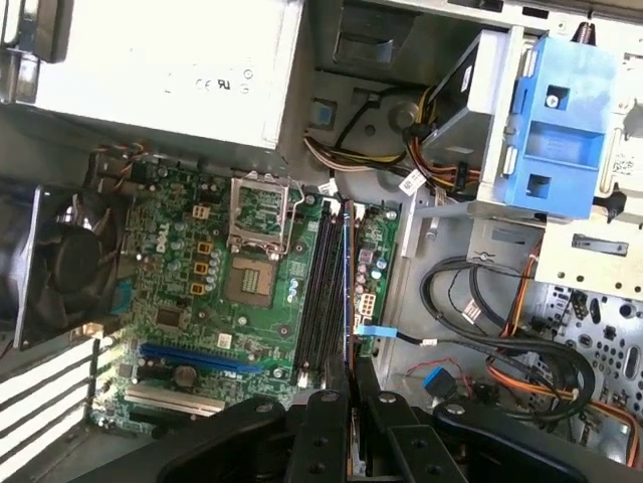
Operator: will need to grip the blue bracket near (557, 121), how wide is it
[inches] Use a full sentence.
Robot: Width-wise, the blue bracket near (557, 121) comes in at 1.8 in.
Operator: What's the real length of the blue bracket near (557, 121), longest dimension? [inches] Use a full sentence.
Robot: The true length of the blue bracket near (557, 121), not its pixel size, is 3.2 in.
